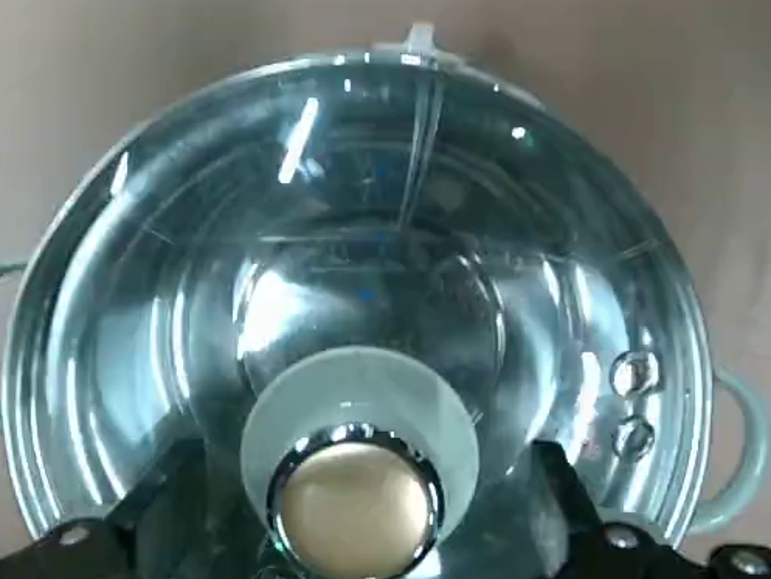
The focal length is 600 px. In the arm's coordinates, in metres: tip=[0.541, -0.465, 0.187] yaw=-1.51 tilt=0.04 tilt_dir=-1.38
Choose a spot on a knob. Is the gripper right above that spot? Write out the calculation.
Knob: at (354, 492)
Spot straight below the gripper: (371, 455)
Offset right in the picture ≈ -0.004 m
Offset up in the picture ≈ 0.003 m
Picture right, in the arm's axes = (cos(yaw), sin(yaw)) = (cos(-1.51), sin(-1.51)) = (0.061, -0.998)
Picture up, in the arm's axes = (-sin(yaw), cos(yaw)) = (0.998, 0.061)
Move = offset right · picture right + offset up · picture up = -0.004 · (0.061, -0.998) + 0.003 · (0.998, 0.061) = (0.003, 0.004) m
New position = tip + move = (0.541, -0.465) + (0.003, 0.004) = (0.544, -0.461) m
Length of the move = √(0.003² + 0.004²) = 0.005 m
Lined up (within 0.02 m)? 0.005 < 0.02, so yes
